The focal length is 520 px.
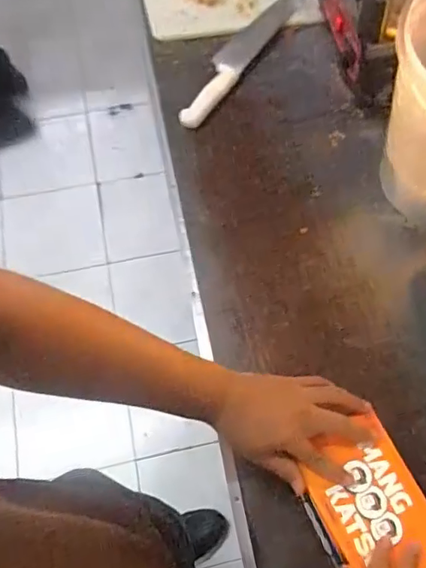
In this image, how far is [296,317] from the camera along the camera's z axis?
2.212ft

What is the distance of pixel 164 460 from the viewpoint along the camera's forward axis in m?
1.36

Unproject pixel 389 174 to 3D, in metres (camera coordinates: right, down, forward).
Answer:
(0.246, -0.150, 0.720)

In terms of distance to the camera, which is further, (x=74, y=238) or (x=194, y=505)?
(x=74, y=238)

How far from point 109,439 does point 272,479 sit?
89.7 cm

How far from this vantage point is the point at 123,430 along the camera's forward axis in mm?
1400

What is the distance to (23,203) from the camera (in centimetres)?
177.2

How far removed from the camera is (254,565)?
0.53m

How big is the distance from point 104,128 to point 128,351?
1529mm

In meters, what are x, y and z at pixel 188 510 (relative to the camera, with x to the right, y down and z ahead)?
(-0.060, 0.565, 1.267)

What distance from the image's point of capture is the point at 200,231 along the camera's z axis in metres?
0.73

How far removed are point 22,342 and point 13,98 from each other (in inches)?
67.49

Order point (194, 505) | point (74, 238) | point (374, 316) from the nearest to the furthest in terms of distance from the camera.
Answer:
point (374, 316) → point (194, 505) → point (74, 238)

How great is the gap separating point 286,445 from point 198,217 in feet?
1.16

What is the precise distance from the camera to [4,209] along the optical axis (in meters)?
1.76

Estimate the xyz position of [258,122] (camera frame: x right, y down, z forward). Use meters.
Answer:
(0.071, -0.237, 0.806)

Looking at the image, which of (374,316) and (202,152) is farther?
(202,152)

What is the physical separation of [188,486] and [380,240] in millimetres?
882

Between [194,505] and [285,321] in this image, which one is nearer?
[285,321]

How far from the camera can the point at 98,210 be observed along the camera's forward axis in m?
1.75

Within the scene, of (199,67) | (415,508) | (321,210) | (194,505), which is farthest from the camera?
(194,505)

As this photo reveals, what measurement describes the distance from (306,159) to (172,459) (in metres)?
0.90

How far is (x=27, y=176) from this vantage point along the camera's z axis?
6.040 feet
